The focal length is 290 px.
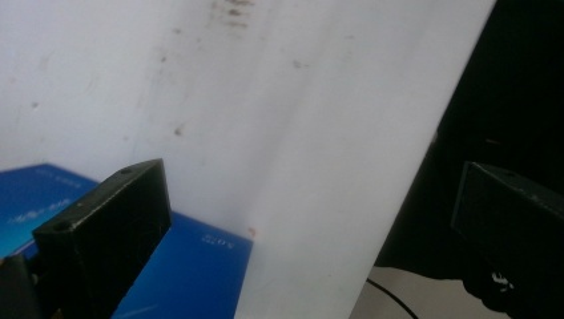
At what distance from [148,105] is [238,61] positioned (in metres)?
0.11

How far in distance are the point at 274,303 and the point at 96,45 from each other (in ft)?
1.13

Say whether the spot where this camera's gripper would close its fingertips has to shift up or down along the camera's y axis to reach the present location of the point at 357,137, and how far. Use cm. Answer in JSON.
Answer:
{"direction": "up", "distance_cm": 3.0}

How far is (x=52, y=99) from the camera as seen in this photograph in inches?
12.01

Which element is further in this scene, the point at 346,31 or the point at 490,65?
the point at 490,65

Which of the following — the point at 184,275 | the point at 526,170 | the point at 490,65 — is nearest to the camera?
the point at 184,275

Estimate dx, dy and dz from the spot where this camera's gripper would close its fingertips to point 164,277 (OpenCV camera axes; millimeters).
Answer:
(-100, 84, 106)

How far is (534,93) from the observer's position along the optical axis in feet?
1.25

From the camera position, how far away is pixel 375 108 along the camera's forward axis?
0.991 ft

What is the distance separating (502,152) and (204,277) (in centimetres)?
40.6

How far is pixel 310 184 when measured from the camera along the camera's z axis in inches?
12.42

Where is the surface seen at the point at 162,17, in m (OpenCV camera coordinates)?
(-0.120, -0.144, 0.291)

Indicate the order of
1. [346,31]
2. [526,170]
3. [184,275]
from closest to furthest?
[184,275]
[346,31]
[526,170]

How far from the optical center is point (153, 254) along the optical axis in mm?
239

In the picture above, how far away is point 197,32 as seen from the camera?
0.959 ft

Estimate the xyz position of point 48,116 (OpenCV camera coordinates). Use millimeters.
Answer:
(-251, -46, 308)

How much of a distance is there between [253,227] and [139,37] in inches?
9.24

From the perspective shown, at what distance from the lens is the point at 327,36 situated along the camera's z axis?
0.29 m

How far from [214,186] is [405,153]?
8.25 inches

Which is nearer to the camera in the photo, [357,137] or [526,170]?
[357,137]

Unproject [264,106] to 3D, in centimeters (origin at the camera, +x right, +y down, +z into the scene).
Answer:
(-1.8, -5.5, 30.3)

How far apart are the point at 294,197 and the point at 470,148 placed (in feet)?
0.94

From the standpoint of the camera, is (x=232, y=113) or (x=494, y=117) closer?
(x=232, y=113)

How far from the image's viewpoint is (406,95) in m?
0.30

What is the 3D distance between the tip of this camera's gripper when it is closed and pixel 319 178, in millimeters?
205

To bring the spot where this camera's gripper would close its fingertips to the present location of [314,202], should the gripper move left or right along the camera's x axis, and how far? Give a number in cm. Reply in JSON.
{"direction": "right", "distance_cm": 2.7}

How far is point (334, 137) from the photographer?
307 millimetres
